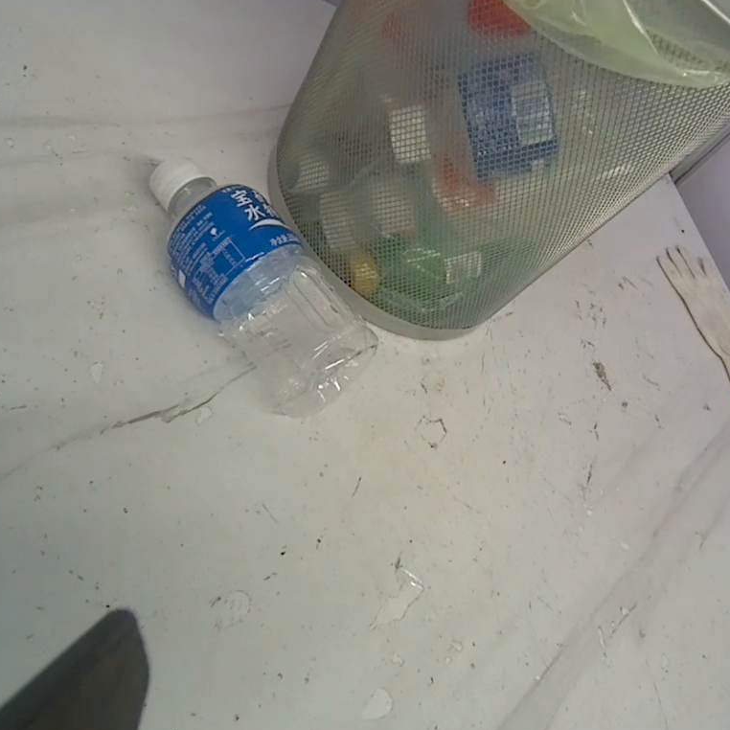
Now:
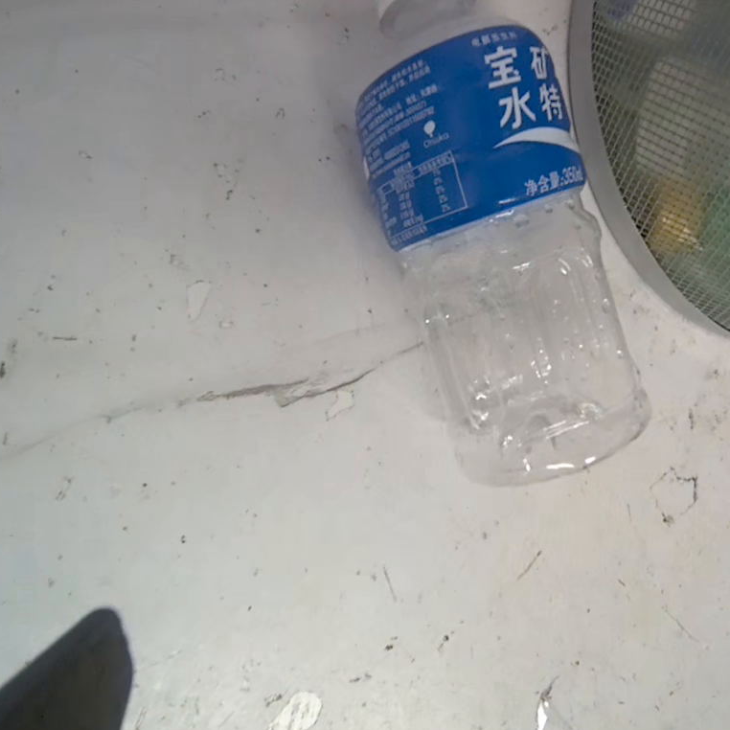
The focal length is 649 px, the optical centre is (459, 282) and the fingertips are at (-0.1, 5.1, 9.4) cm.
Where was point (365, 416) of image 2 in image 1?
[221, 418]
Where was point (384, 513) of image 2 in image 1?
[252, 472]
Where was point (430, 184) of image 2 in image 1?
[222, 256]
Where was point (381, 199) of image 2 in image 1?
[196, 281]
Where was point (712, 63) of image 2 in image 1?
[347, 187]
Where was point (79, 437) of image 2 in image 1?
[41, 461]
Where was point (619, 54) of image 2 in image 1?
[300, 203]
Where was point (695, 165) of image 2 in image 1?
[358, 236]
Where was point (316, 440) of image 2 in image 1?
[194, 437]
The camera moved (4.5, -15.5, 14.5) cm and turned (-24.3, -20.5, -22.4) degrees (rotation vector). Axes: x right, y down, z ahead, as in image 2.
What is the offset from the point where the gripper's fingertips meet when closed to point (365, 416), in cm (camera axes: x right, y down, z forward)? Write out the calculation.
Match in image 1: (221, 418)
Lens distortion: small
Corrected for the turn = (221, 418) rotated by (24.3, 20.5, 22.4) degrees = (480, 90)
Parallax in y = 90 - 416 = -326 px
Pixels from centre = 90 - 282 = -192 px
Depth = (focal length × move down - pixels from centre × move ahead) / parallax = (649 × (-15.5) - (-192) × 14.5) / (-326) = (-10059.5 - (-2784)) / (-326) = -7275.5 / (-326) = 22.3 cm
Right of the camera ≈ -3.3 cm
Down from the camera ≈ 4.4 cm
Offset = (right, down, depth) - fingertips = (-3.3, 4.4, 22.3) - (-0.1, 5.1, 9.4) = (-3.2, -0.7, 12.9) cm
If I closed now, would that point be between the fingertips? no
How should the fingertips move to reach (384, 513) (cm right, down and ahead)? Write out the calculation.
Match in image 1: (252, 472)
Lens distortion: small
Corrected for the turn = (252, 472) rotated by (24.3, 20.5, 22.4) degrees = (490, 150)
Parallax in y = 150 - 513 = -363 px
Pixels from centre = 150 - 282 = -132 px
Depth = (focal length × move down - pixels from centre × move ahead) / parallax = (649 × (-15.5) - (-132) × 14.5) / (-363) = (-10059.5 - (-1914)) / (-363) = -8145.5 / (-363) = 22.4 cm
Right of the camera ≈ -2.6 cm
Down from the camera ≈ 7.4 cm
Offset = (right, down, depth) - fingertips = (-2.6, 7.4, 22.4) - (-0.1, 5.1, 9.4) = (-2.5, 2.3, 13.0) cm
If I closed now, would that point be between the fingertips? no
